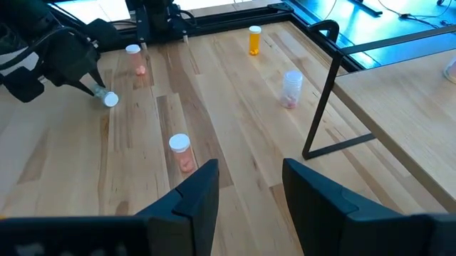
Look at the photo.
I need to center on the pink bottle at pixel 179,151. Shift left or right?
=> Left
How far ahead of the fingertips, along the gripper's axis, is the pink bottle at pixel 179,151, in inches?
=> Approximately 6.7 inches
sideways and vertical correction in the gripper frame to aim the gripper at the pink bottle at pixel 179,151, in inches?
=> Left 3.1 inches, down 3.0 inches
